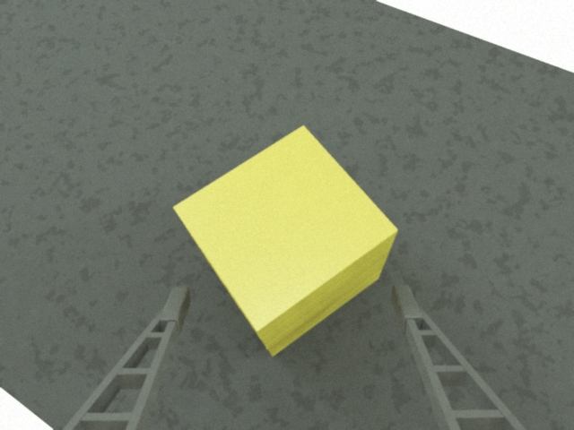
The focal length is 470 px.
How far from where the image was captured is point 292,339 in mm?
185

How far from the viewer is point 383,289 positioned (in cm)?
19.5

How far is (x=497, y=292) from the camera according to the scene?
191 millimetres

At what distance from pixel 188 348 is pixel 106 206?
7.9 cm

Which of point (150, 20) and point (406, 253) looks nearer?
point (406, 253)

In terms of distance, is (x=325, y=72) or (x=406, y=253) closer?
(x=406, y=253)

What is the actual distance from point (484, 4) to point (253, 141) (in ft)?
0.504

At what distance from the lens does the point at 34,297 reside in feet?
0.663

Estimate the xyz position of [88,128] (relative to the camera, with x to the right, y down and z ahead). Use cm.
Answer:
(-10.2, -4.4, 23.9)

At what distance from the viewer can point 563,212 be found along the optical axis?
204mm

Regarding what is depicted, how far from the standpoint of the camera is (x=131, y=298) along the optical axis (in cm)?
19.9

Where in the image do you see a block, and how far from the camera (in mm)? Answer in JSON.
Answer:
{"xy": [289, 236], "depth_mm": 150}

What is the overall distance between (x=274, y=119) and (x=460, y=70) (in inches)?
3.92

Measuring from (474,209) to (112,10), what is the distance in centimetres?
23.0

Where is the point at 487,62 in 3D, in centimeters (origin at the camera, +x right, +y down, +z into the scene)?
(10.4, -7.9, 24.2)

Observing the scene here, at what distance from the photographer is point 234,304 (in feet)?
0.643

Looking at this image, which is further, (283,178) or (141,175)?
(141,175)

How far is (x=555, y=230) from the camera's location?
0.201 metres
